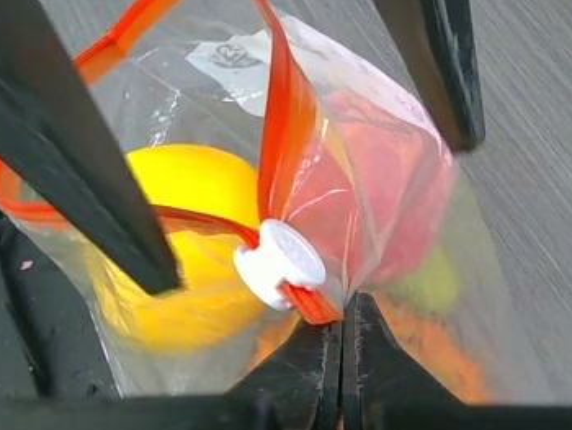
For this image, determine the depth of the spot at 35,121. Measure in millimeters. 98 millimeters.
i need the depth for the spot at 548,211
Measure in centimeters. 42.2 centimeters.
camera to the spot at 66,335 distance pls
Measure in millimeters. 413 millimeters.
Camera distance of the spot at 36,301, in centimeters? 42.7 centimeters.
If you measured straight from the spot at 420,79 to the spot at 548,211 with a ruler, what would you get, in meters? 0.338 meters.
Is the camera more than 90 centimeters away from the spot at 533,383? No.
